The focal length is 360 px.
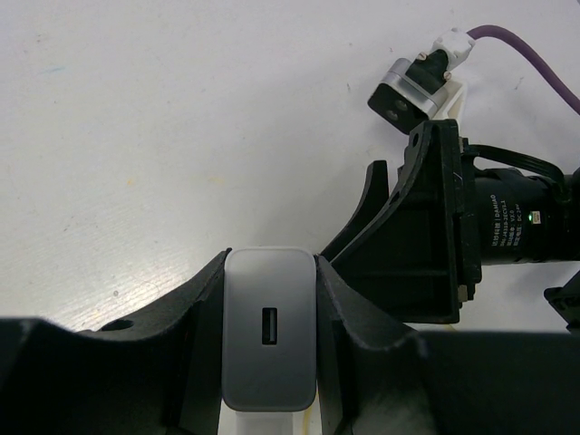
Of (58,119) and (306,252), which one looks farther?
(58,119)

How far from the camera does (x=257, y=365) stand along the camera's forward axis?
11.7cm

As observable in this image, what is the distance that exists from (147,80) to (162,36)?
4.6cm

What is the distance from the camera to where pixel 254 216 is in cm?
30.2

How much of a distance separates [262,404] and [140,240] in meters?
0.212

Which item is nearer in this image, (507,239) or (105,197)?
(507,239)

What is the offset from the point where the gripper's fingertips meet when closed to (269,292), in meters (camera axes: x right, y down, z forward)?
(-0.001, 0.007, -0.029)

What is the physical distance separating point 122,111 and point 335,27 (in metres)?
0.214

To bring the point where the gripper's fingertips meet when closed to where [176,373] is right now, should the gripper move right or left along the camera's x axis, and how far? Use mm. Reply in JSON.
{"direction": "left", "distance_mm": 17}

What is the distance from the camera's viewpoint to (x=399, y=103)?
9.34 inches

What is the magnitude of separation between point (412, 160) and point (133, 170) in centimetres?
22.6

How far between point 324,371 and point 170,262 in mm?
220

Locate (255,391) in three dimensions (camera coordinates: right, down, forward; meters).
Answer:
(-0.011, 0.056, 0.115)

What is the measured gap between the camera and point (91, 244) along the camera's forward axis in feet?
0.932

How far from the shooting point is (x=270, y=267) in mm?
123

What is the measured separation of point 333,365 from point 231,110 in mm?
278

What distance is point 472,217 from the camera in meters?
0.182

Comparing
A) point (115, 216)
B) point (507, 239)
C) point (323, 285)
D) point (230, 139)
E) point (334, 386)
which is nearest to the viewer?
point (334, 386)

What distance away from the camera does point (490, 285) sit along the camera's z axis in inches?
12.43

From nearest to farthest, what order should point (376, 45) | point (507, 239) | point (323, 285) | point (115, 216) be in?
point (323, 285)
point (507, 239)
point (115, 216)
point (376, 45)

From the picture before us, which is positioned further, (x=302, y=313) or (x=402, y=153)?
(x=402, y=153)

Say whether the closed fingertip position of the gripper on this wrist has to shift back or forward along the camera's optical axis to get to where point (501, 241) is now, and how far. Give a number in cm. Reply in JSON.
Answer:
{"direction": "forward", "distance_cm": 5.0}

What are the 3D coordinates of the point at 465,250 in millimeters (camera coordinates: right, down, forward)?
(91, 16, 181)

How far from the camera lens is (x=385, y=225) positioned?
0.608ft

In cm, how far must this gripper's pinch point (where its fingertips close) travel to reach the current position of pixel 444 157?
10.1

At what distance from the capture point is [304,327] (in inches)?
4.68

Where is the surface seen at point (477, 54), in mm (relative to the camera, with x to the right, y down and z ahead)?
(191, -167, 356)
